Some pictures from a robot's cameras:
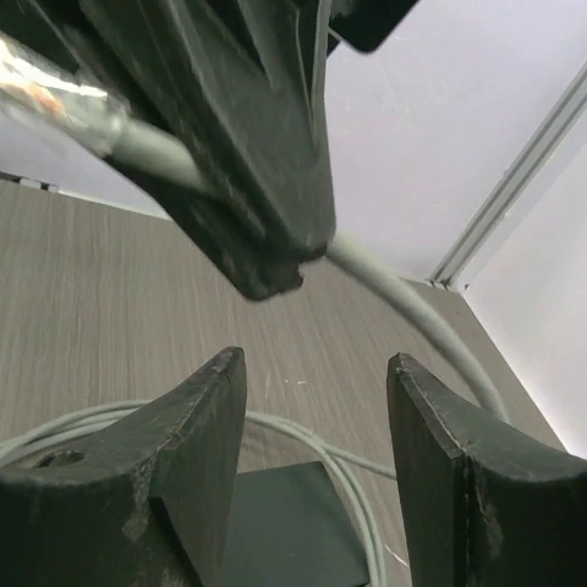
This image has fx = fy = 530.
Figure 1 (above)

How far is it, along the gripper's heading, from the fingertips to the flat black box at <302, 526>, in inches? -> 1.5
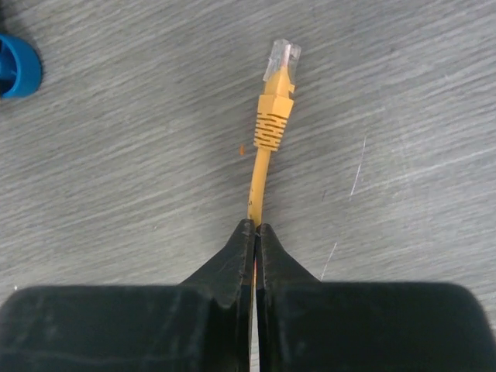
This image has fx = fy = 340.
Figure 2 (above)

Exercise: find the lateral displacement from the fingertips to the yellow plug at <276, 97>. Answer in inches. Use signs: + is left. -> -0.3
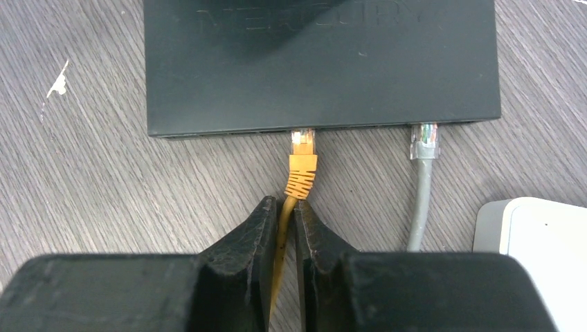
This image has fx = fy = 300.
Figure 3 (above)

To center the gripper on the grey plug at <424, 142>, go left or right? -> right
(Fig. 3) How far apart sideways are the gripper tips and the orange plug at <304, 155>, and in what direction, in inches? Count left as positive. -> -0.4
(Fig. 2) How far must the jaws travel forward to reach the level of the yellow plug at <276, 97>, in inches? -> 1.3
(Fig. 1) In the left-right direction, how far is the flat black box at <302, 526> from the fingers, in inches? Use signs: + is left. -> 0.5
